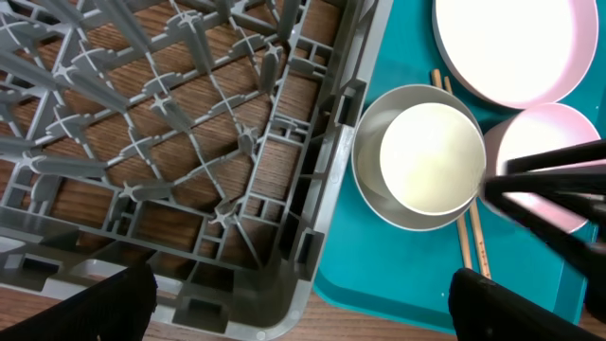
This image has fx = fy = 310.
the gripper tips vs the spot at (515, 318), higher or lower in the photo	higher
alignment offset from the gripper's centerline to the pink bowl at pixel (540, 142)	21.2 cm to the right and 2.5 cm down
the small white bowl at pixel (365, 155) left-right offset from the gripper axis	4.5 cm to the right
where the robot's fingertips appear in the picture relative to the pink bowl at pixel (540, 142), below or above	below
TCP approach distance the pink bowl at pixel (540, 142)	18.7 cm
